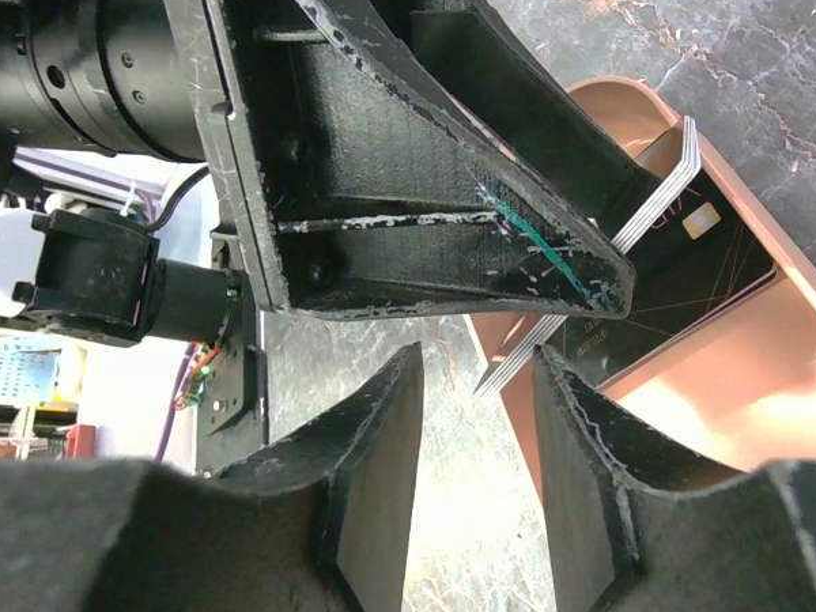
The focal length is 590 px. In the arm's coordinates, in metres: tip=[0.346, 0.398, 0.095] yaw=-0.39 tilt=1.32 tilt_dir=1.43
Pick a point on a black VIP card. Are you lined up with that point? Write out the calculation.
Black VIP card: at (699, 257)
Spot straight below the gripper: (508, 363)
Error right in the image ≈ 0.033 m
Error up in the image ≈ 0.038 m
Image right, in the arm's axes = (cos(yaw), sin(yaw)) = (cos(-0.39), sin(-0.39)) = (0.925, -0.380)
Image up, in the arm's axes = (-sin(yaw), cos(yaw)) = (0.380, 0.925)
Move = error right · image right + error up · image up = 0.033 · (0.925, -0.380) + 0.038 · (0.380, 0.925) = (0.045, 0.023) m
Goal = tip + move = (0.346, 0.398) + (0.045, 0.023) = (0.391, 0.421) m
Length of the move = √(0.045² + 0.023²) = 0.051 m
Lined up (within 0.02 m)? 0.051 ≥ 0.02, so no
